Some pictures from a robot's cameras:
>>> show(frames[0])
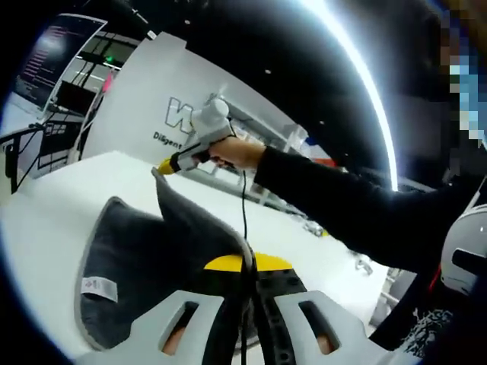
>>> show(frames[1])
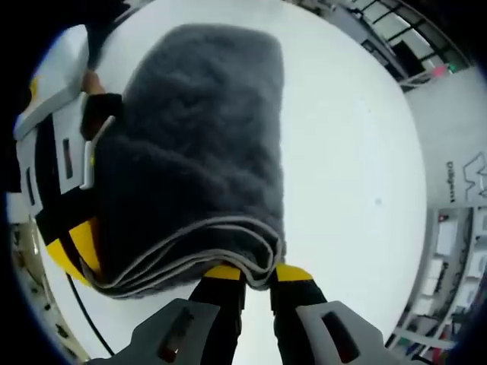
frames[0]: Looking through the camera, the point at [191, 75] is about 222.8cm away.
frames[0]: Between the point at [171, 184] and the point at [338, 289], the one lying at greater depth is the point at [171, 184].
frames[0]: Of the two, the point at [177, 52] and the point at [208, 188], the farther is the point at [177, 52].
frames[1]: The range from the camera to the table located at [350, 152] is 21.1cm.
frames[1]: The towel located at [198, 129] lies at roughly 14.2cm from the camera.
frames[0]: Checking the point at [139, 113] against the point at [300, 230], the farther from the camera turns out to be the point at [139, 113].
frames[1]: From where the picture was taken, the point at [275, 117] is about 17.1cm away.
